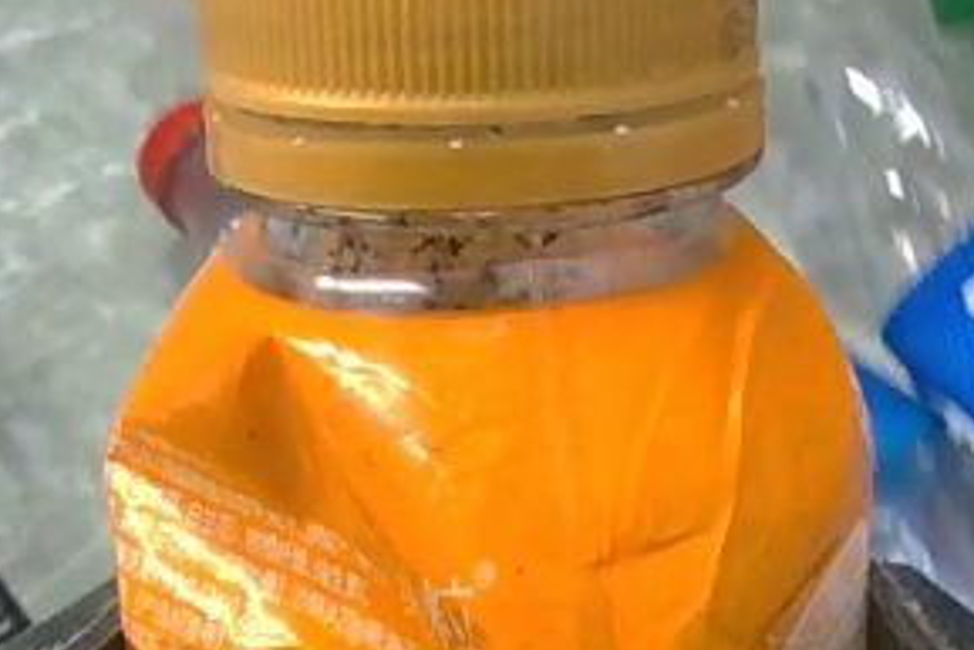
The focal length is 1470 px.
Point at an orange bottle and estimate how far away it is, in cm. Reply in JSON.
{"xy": [490, 442], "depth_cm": 9.4}
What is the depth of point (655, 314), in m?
0.099
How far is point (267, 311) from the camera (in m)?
0.099
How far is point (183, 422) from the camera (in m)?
0.103
